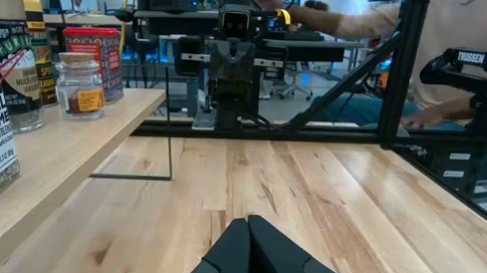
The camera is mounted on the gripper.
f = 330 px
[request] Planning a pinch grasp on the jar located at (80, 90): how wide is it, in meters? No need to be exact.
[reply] I'd say 0.04 m.
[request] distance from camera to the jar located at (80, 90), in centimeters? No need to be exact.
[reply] It's 30 cm away.
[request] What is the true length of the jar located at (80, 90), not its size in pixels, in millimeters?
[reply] It's about 60 mm long.
